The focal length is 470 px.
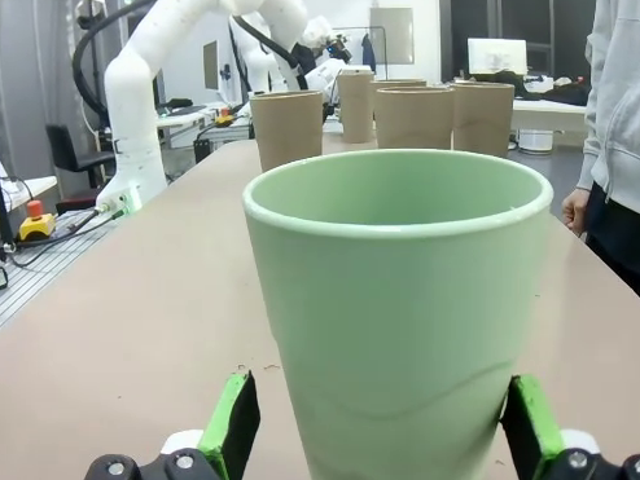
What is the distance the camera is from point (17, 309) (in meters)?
0.73

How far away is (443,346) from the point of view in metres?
0.09

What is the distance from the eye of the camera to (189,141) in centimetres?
274.5

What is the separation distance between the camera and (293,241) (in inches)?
3.31

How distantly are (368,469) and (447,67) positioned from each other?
606.4 centimetres

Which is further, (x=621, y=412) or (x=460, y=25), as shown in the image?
(x=460, y=25)

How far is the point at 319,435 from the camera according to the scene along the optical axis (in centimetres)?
11.2

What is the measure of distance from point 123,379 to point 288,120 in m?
0.33

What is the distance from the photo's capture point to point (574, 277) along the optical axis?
1.308 feet

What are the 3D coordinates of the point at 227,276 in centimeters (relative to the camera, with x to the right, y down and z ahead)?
(-9.3, 3.6, 46.2)

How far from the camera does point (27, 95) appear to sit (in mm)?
3593

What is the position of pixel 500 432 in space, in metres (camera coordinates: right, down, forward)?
(0.098, 0.106, 0.227)

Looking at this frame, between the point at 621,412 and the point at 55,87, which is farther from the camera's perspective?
the point at 55,87

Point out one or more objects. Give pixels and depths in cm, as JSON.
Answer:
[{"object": "green cup", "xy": [400, 315], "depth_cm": 8.2}]

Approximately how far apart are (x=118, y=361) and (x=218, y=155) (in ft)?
2.56

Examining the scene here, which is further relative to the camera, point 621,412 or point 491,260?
point 621,412

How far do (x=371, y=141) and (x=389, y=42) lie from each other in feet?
16.47

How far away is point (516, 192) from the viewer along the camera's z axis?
4.26 inches
